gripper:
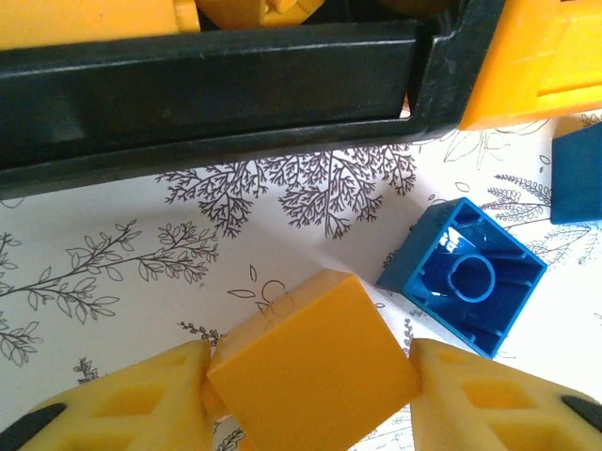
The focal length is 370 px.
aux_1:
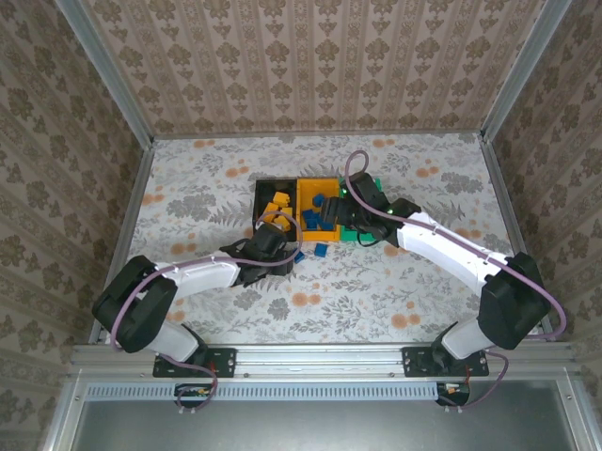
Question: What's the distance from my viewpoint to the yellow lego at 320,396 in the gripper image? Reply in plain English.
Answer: 7.9 centimetres from the camera.

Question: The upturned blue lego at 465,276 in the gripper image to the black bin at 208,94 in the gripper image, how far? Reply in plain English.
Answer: It's about 8.2 centimetres.

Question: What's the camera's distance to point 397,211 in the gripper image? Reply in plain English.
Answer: 11.9 centimetres, roughly.

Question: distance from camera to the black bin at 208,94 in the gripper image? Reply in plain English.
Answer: 7.0 centimetres, roughly.

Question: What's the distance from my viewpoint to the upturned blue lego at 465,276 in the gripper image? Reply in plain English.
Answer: That's 10.3 centimetres.

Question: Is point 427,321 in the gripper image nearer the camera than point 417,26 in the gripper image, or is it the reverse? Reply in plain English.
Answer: Point 417,26 in the gripper image is closer to the camera.

